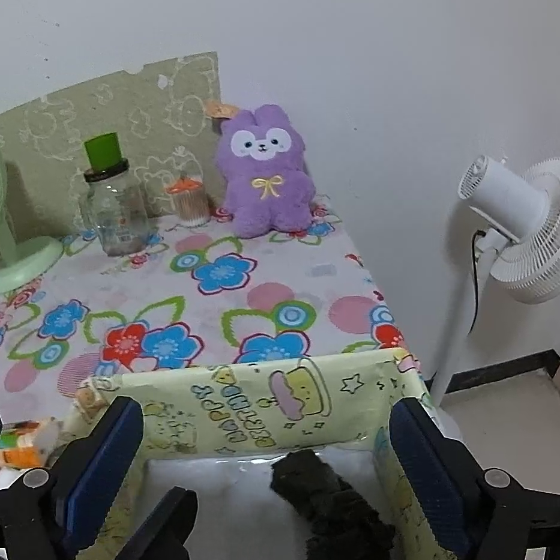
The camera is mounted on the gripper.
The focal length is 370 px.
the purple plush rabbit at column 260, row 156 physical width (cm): 11.9
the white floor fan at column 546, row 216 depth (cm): 47.7
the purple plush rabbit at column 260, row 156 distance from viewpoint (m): 0.505
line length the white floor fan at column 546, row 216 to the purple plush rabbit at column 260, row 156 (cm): 48.4
